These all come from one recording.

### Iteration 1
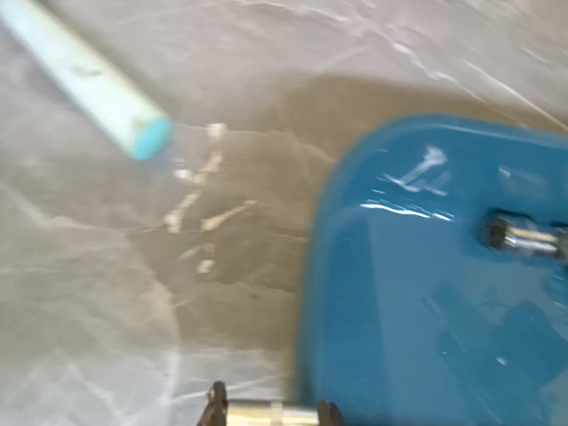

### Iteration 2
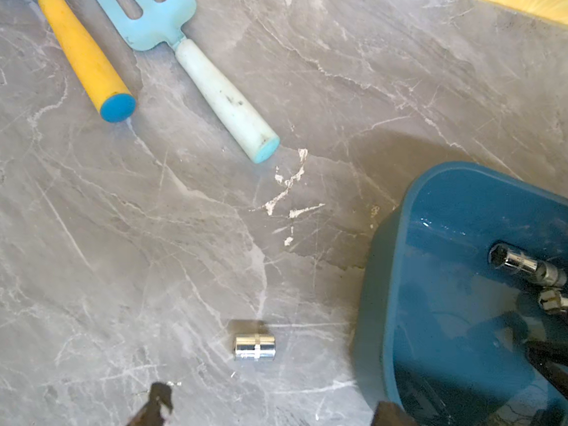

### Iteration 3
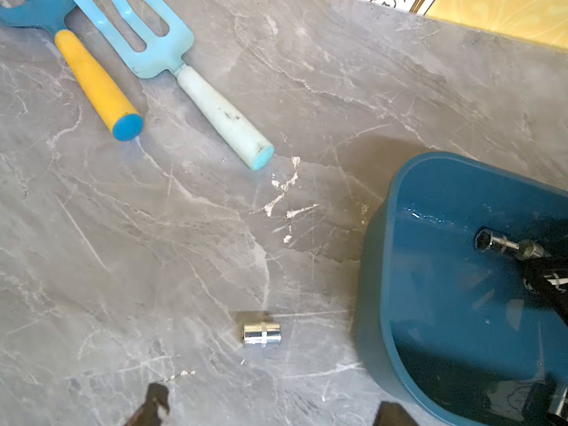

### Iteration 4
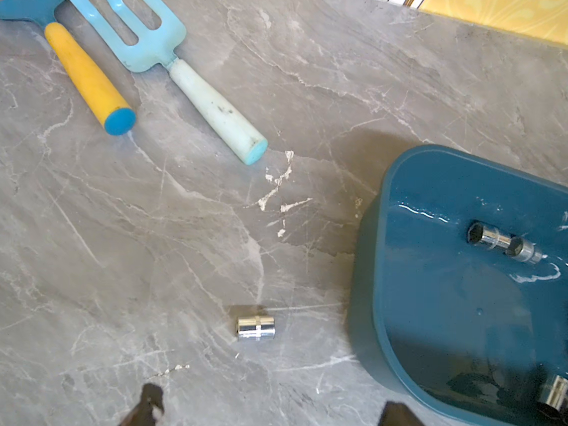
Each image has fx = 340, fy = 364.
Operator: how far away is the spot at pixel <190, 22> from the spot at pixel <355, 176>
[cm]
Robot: 20.9
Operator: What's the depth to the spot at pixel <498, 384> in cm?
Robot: 25.5
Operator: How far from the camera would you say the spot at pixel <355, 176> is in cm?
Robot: 30.1
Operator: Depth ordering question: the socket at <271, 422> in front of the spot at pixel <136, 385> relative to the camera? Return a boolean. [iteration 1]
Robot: true
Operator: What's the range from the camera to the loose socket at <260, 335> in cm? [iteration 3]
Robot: 21.6
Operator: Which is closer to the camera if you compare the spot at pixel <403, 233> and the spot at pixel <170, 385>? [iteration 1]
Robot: spot at pixel <170, 385>
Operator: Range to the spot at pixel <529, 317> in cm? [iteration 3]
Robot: 28.2
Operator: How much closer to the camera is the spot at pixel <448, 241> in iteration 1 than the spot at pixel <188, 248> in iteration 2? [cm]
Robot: 3.5
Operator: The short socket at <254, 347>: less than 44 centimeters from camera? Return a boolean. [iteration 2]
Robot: true
